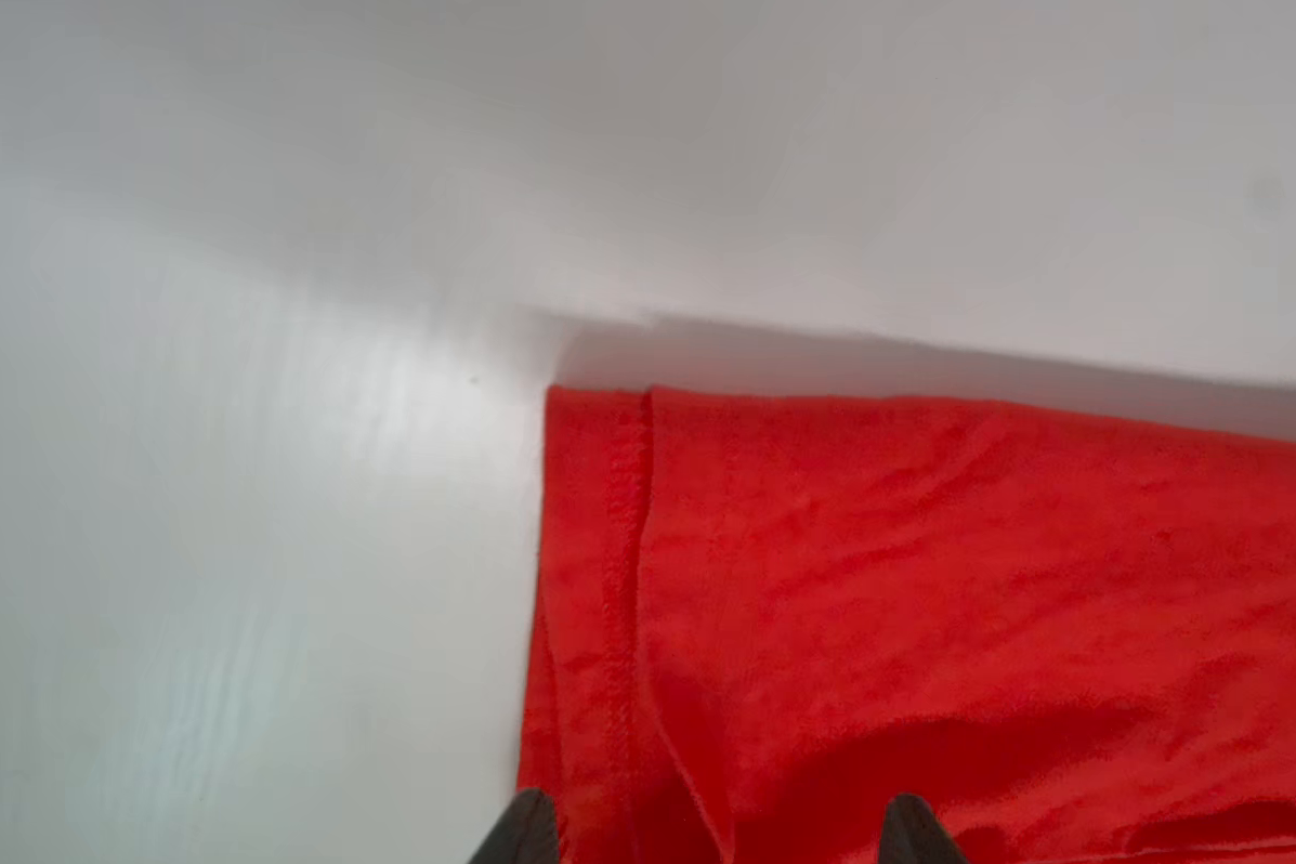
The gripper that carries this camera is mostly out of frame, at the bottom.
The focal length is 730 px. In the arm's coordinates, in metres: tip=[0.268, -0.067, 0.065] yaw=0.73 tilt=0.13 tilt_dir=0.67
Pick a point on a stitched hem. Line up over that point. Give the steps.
Stitched hem: pixel (616, 568)
Where the gripper would land: (656, 560)
Gap right in the picture: about -0.008 m
Gap up in the picture: about -0.001 m
Picture right, in the arm's axes = (cos(yaw), sin(yaw)) = (cos(0.73), sin(0.73)) = (0.745, 0.667)
Picture up, in the arm's axes = (-sin(yaw), cos(yaw)) = (-0.667, 0.745)
Move = gap right * picture right + gap up * picture up = -0.008 * (0.745, 0.667) + (-0.001) * (-0.667, 0.745) = (-0.005, -0.006) m
Target = tip + move = (0.268, -0.067) + (-0.005, -0.006) = (0.263, -0.073) m
Length of the move = sqrt((-0.005)^2 + (-0.006)^2) = 0.008 m
Lined up already (within 0.02 m)? 0.008 < 0.02, so yes
